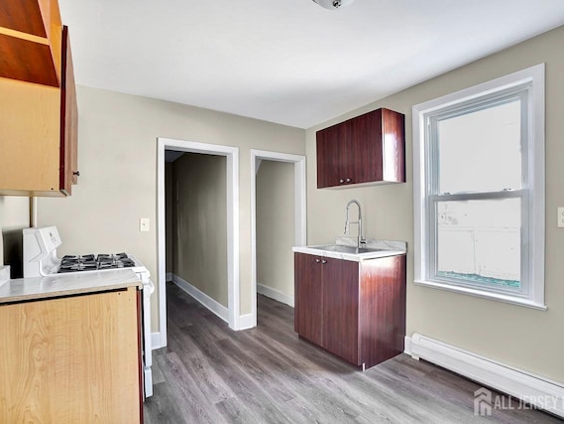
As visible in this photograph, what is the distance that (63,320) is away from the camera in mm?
1308

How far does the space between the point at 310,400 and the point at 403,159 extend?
2.05 metres

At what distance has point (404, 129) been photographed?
2.72 metres

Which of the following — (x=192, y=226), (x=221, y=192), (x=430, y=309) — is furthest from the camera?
(x=192, y=226)

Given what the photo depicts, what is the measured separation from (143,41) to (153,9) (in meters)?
0.34

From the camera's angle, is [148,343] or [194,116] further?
[194,116]

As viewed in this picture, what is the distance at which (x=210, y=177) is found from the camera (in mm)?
4012

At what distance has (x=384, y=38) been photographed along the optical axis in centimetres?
191

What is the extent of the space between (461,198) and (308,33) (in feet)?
5.52

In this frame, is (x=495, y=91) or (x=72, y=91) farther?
(x=495, y=91)

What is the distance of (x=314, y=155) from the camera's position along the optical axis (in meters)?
3.75

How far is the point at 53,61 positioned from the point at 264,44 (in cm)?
124

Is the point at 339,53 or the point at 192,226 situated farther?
the point at 192,226

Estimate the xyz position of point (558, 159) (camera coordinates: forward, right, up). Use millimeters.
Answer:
(1858, 1677, 319)

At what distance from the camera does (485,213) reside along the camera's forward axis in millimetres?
2282

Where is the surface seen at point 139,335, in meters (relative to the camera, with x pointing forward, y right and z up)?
(1.48, -0.70, -0.60)

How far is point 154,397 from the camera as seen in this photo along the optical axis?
6.74 ft

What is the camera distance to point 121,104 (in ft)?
8.90

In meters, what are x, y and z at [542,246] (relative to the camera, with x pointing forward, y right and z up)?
(1.91, 1.62, -0.22)

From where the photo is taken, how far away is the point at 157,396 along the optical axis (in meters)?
2.07

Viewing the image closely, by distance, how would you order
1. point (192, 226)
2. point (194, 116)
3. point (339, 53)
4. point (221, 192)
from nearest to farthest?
point (339, 53), point (194, 116), point (221, 192), point (192, 226)

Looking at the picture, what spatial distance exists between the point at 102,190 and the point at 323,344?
236 centimetres

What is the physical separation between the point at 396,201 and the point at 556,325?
1.36 m
